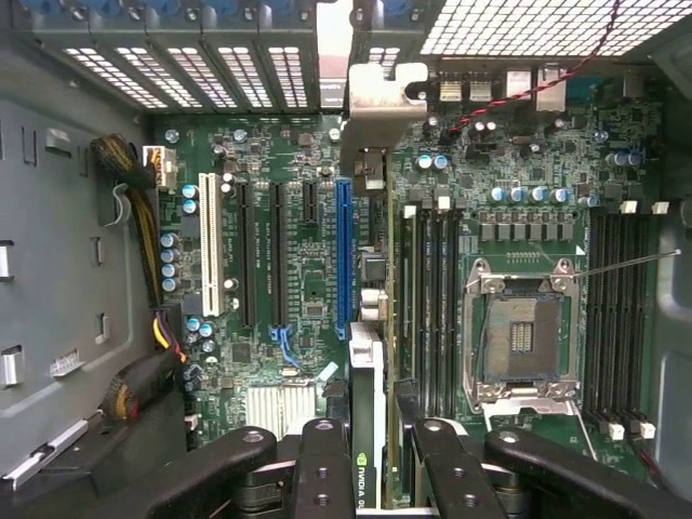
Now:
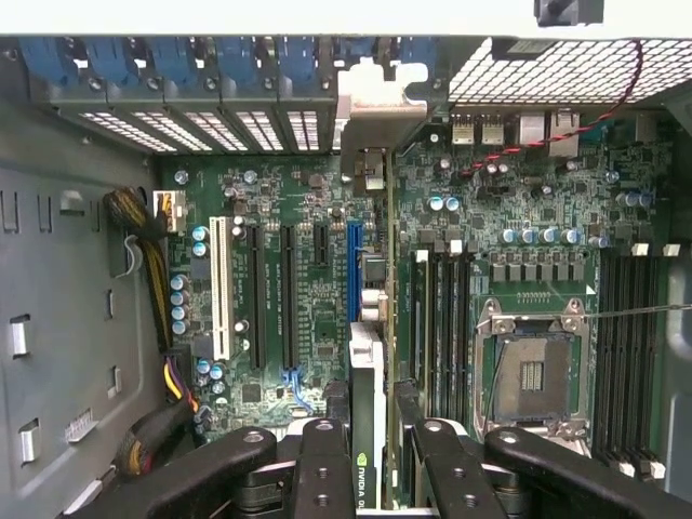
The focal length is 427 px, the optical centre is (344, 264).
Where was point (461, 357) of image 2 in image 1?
[450, 317]
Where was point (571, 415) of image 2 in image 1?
[561, 377]
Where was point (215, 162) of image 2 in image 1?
[206, 121]
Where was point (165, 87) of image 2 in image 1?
[147, 16]
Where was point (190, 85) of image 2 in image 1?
[171, 15]
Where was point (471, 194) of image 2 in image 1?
[460, 153]
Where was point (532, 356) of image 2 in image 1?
[522, 316]
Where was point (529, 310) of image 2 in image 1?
[518, 270]
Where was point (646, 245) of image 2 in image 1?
[634, 203]
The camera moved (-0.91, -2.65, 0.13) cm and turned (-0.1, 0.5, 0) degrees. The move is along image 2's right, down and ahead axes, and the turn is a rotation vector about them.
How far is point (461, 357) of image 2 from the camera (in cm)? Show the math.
Same point in image 1: (450, 317)
Lens distortion: small
Without the rotation = (450, 317) rotated by (0.1, -0.5, 0) degrees = (446, 316)
Parallax in y = 316 - 357 = -41 px
Pixels from centre = 316 - 264 = 52 px
Depth = (focal length * move down - pixels from centre * move ahead) / parallax = (427 * (-2.65) - 52 * 0.13) / (-41) = (-1131.55 - 6.76) / (-41) = -1138.31 / (-41) = 27.8 cm
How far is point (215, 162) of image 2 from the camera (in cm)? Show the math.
Same point in image 1: (206, 121)
Lens distortion: small
Without the rotation = (206, 121) rotated by (0.1, -0.5, 0) degrees = (202, 120)
Parallax in y = 120 - 162 = -42 px
Pixels from centre = 120 - 264 = -144 px
Depth = (focal length * move down - pixels from centre * move ahead) / parallax = (427 * (-2.65) - (-144) * 0.13) / (-42) = (-1131.55 - (-18.72)) / (-42) = -1112.83 / (-42) = 26.5 cm
